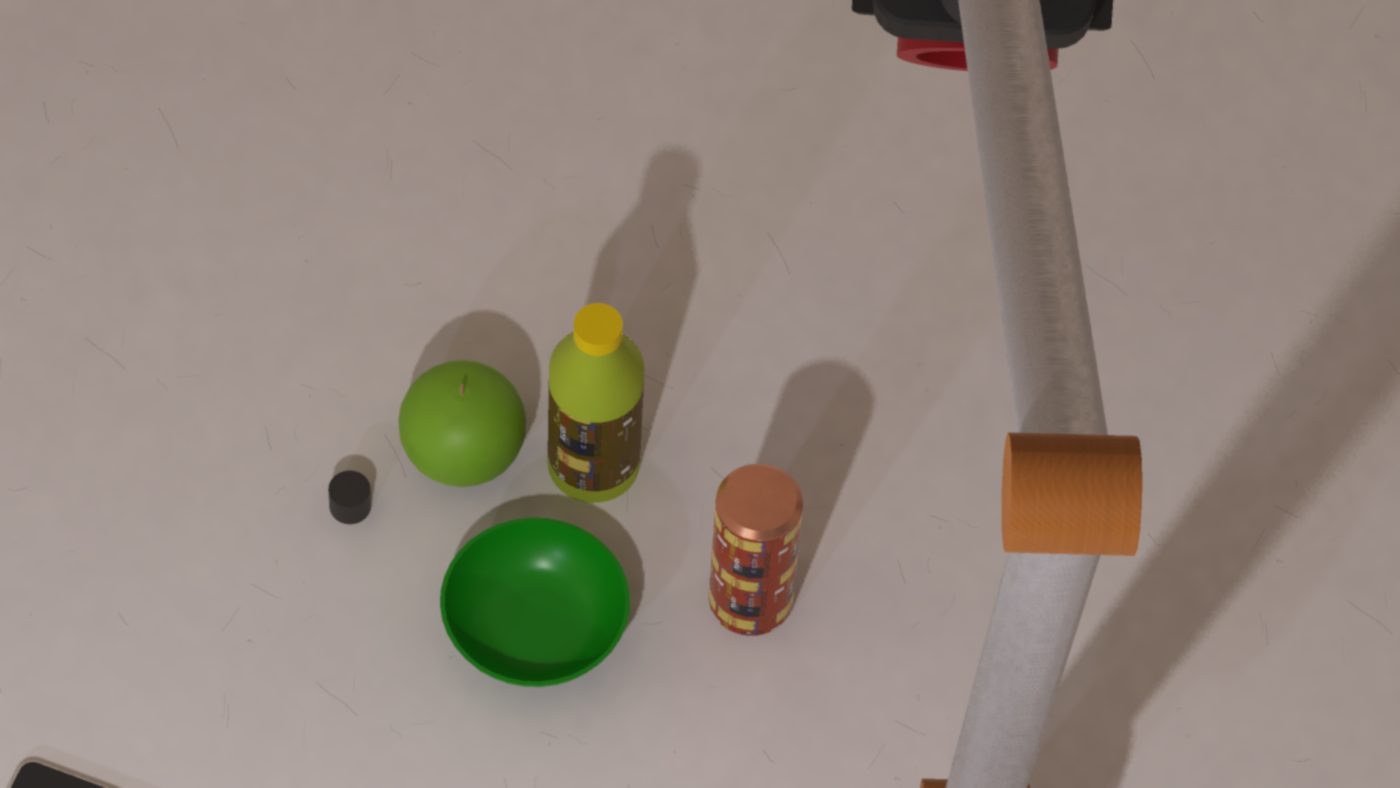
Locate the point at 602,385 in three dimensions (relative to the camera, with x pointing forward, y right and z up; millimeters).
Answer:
(3168, -60, 5)

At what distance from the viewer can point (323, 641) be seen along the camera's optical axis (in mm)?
3225

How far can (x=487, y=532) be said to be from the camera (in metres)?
3.229

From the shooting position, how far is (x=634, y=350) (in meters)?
3.185

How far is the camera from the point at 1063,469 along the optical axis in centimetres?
247.9

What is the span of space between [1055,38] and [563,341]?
0.366 meters

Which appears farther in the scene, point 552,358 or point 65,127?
point 65,127

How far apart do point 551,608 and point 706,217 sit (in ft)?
1.015

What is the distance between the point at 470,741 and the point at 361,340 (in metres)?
0.297

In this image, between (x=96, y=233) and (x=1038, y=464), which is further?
(x=96, y=233)

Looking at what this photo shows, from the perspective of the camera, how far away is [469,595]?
10.597ft

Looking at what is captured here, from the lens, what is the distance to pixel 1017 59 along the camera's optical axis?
9.100 feet

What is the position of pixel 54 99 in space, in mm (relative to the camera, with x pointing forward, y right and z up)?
(3420, -427, 195)

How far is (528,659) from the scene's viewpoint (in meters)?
3.219

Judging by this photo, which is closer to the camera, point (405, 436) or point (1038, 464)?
point (1038, 464)

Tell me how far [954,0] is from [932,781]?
0.460 meters

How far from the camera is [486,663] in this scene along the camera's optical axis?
3204mm

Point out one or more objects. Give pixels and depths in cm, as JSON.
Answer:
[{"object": "can", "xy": [755, 549], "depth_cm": 313.4}, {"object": "cylinder", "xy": [349, 497], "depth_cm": 325.1}]
